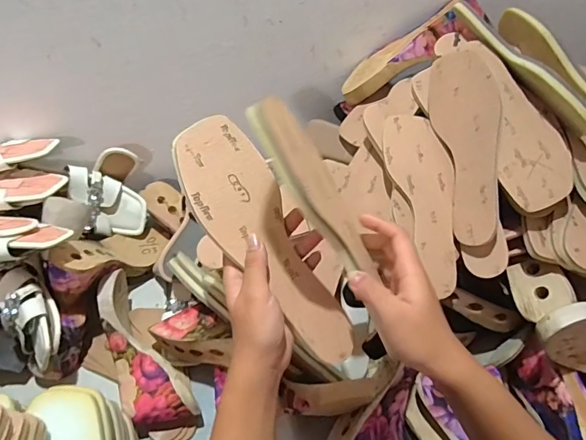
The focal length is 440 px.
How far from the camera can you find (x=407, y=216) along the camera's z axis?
53.0 cm

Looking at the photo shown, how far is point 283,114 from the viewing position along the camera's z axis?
0.336 metres

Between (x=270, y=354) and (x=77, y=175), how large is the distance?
0.512 metres

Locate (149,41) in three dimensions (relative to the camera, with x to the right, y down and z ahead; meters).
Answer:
(-0.200, -0.248, 0.607)

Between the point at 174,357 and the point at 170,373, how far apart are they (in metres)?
0.074

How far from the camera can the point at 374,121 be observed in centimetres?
57.9

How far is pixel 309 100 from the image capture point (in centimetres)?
72.5

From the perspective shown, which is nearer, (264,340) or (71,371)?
(264,340)

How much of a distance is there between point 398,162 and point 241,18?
0.972 feet

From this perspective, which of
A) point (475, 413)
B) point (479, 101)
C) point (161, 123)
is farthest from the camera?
point (161, 123)

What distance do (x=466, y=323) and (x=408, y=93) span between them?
12.77 inches

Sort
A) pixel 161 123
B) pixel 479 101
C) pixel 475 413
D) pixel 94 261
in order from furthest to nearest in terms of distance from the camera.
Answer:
1. pixel 161 123
2. pixel 94 261
3. pixel 479 101
4. pixel 475 413

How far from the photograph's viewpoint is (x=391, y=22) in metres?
0.670

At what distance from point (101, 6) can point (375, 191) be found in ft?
1.411

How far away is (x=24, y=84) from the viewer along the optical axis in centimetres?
62.1

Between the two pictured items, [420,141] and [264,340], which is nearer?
[264,340]

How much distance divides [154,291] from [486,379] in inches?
21.24

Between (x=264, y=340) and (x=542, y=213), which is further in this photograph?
(x=542, y=213)

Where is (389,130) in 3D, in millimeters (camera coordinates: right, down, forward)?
(126, -117, 567)

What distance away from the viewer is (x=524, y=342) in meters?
0.538

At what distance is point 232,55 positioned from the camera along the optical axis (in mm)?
640

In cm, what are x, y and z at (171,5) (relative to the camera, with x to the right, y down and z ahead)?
(-16.1, -28.4, 57.8)

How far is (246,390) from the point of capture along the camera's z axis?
32.8 cm
